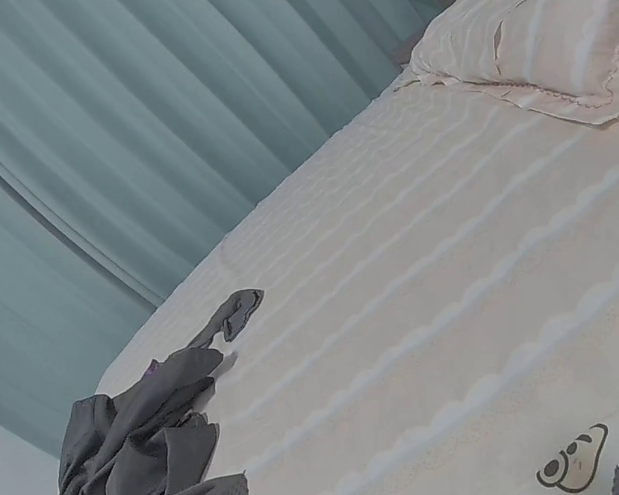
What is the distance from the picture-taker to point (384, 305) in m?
0.342

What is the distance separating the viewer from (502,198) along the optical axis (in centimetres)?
31.3

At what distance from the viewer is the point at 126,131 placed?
56.96 inches

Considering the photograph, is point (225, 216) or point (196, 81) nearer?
point (196, 81)

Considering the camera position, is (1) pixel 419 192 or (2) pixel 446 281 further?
(1) pixel 419 192

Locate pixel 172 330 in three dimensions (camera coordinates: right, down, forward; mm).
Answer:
(-349, 200, 974)

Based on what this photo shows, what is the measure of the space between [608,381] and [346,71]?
4.760ft

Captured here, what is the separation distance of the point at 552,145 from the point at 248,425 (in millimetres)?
411

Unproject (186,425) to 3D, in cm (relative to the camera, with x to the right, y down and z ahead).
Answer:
(-16.5, 21.8, 46.9)

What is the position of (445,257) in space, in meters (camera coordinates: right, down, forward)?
(0.116, 0.007, 0.320)

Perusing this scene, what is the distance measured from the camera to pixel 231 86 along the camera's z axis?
54.95 inches

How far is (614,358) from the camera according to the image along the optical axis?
0.482ft

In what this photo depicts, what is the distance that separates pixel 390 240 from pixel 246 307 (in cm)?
29.3

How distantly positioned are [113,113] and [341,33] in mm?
882

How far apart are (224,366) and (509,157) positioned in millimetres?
455

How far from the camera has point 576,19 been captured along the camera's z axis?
30.1cm

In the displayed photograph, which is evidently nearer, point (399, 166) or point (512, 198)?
point (512, 198)

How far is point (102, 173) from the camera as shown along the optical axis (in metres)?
1.508

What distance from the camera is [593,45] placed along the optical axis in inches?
11.40

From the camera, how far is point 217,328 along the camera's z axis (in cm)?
65.9

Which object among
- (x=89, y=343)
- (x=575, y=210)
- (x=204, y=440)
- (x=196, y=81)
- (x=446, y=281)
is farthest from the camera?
(x=89, y=343)

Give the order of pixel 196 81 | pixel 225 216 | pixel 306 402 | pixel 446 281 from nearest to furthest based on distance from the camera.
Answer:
pixel 446 281
pixel 306 402
pixel 196 81
pixel 225 216

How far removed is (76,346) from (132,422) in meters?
1.666
